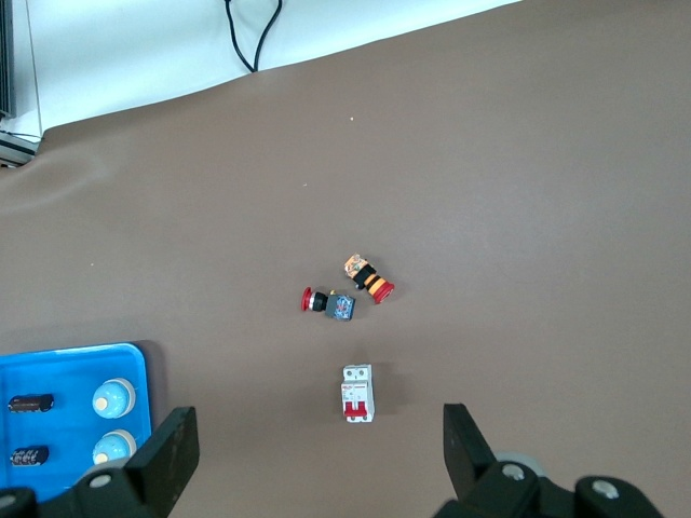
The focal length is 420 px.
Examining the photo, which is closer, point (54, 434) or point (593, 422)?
point (593, 422)

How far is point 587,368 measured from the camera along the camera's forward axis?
1.919ft

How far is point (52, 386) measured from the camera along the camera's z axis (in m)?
0.724

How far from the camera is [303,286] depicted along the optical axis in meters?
0.660

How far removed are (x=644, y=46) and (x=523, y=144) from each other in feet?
0.696

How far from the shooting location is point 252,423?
2.181ft

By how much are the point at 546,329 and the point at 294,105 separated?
0.519 metres

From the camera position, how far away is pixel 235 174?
69.0 cm

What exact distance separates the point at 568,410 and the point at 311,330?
0.389m

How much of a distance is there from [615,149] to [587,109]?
0.070 m

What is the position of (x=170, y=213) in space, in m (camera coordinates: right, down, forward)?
(-0.302, -0.081, 0.707)

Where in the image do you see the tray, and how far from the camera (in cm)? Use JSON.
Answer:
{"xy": [65, 355], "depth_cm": 69.9}

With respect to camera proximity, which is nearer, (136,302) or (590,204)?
(590,204)

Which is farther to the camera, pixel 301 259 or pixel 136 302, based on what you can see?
pixel 136 302

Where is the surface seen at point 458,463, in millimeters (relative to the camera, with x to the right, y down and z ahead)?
(34, 63, 129)

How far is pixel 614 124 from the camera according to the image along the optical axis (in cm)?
59.3

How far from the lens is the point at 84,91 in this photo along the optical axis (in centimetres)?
75.0

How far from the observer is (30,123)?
76.7 cm
